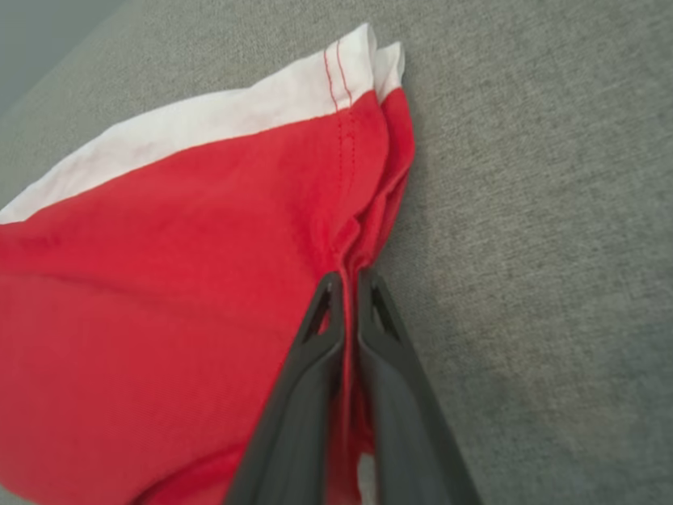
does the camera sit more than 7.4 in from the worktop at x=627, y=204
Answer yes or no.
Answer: No
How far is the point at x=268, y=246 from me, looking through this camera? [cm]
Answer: 13 cm
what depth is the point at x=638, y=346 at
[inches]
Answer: 4 in
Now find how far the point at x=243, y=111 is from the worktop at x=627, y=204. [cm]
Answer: 13 cm
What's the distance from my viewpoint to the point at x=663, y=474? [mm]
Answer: 86 mm
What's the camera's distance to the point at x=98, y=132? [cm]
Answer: 22 cm
